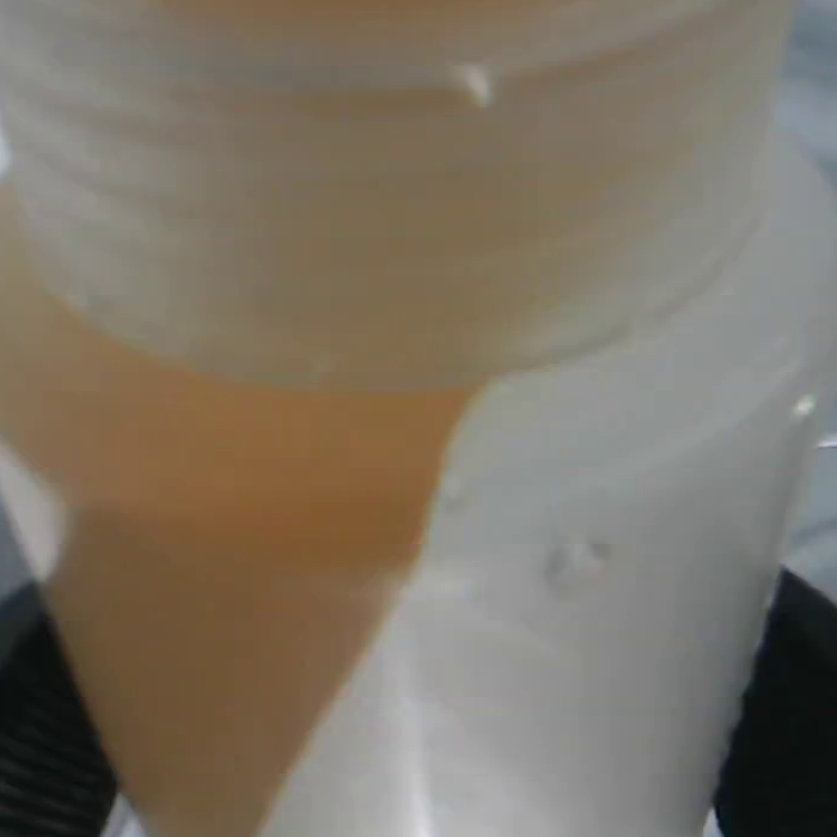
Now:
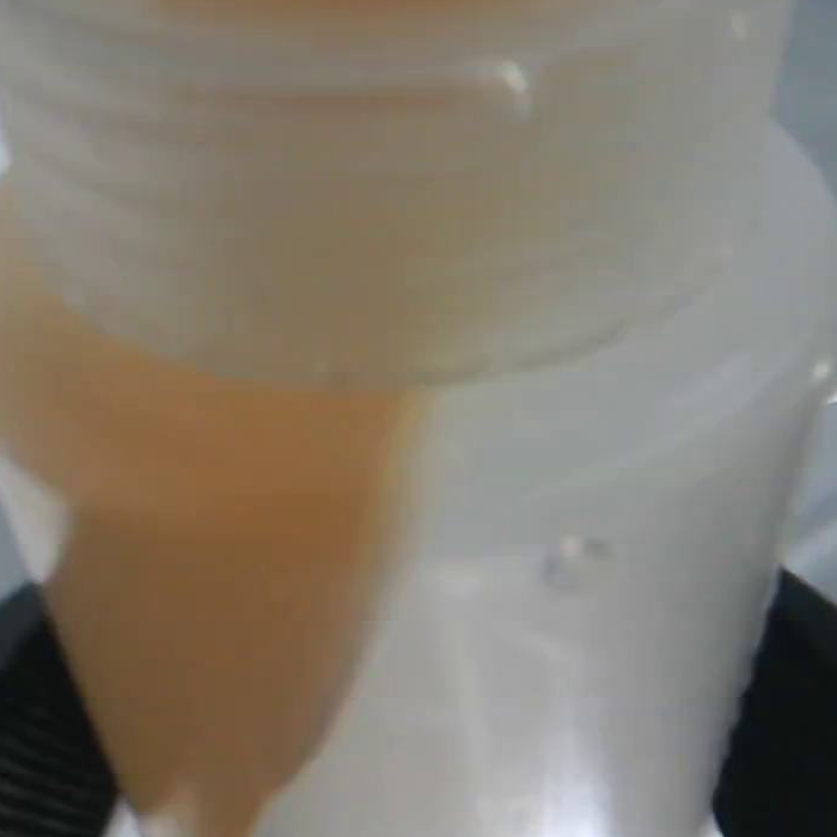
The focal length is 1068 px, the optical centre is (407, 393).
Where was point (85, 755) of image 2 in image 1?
on the gripper
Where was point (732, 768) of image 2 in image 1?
on the gripper
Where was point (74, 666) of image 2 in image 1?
on the gripper
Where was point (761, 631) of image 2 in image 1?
on the gripper
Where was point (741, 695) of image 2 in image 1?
on the gripper
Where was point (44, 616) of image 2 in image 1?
on the gripper
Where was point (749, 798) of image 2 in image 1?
on the gripper
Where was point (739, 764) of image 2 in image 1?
on the gripper
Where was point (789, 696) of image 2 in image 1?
on the gripper
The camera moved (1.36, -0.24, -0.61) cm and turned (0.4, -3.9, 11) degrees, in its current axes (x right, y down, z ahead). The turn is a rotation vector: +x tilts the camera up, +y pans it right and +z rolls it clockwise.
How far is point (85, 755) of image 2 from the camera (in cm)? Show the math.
In image 1: it moves with the camera, so can't triangulate
Depth by eye ~ 10.3 cm
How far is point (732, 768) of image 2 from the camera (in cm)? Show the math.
In image 1: it moves with the camera, so can't triangulate
Depth by eye ~ 10.6 cm
